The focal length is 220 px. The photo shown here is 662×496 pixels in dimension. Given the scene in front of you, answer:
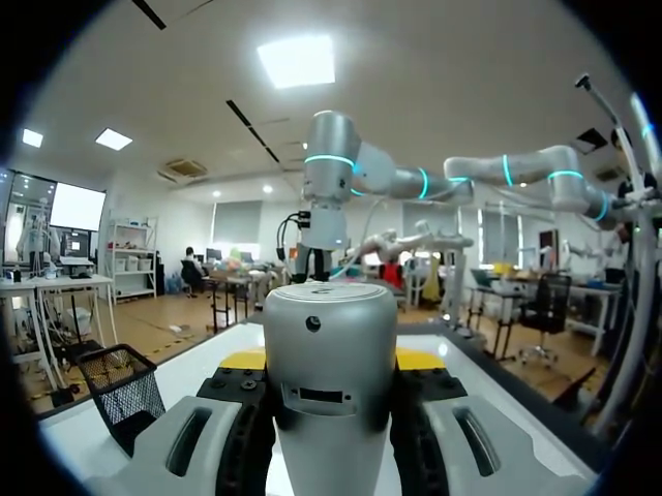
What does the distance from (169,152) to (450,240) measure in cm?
417.3

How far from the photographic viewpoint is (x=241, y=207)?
499.7cm

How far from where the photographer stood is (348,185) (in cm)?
41.2

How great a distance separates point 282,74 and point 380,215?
3909 mm

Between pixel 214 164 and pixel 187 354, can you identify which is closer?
pixel 187 354

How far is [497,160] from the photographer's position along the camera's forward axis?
1.652ft

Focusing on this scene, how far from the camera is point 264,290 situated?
3710 millimetres

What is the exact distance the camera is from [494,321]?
9.279 ft

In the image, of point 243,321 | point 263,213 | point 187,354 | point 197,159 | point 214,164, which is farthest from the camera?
point 263,213

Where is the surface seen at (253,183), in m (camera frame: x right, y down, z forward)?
(-1.701, -1.503, 4.143)

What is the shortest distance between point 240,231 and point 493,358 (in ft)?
17.748

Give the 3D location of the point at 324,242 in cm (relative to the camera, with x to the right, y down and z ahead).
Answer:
(-2.2, -2.5, 40.0)

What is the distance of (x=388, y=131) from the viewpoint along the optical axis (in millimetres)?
2493

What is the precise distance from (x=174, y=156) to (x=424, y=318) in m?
5.140

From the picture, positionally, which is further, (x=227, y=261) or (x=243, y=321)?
(x=227, y=261)

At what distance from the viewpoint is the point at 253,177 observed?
12.856 feet

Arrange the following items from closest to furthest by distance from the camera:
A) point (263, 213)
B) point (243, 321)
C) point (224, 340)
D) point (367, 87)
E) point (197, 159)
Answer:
point (224, 340) → point (243, 321) → point (367, 87) → point (197, 159) → point (263, 213)

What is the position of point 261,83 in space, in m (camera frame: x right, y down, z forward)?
(-0.738, -1.705, 1.565)

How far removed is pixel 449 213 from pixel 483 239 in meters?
1.068

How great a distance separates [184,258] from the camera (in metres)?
4.456

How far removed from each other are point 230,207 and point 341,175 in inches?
213.20

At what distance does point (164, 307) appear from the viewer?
290.5 cm

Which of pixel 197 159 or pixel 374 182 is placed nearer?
pixel 374 182
